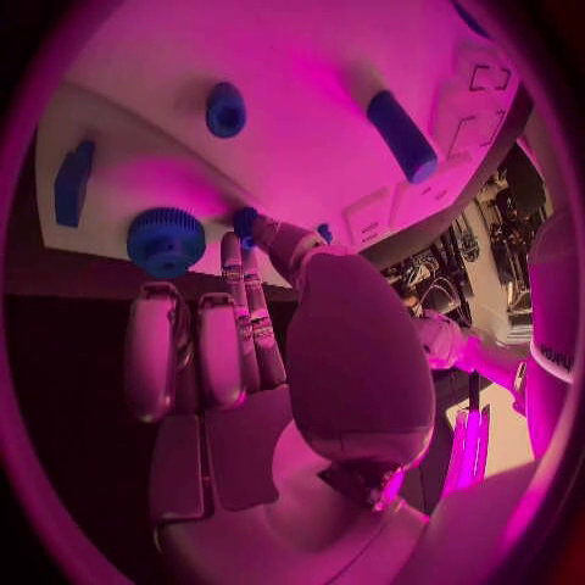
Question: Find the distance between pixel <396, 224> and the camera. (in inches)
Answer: 8.8 in.

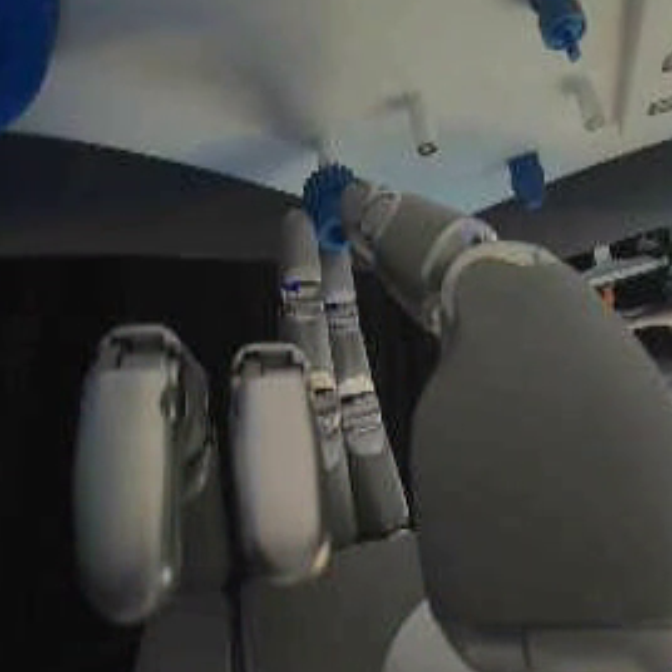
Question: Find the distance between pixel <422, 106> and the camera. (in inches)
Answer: 4.7 in.

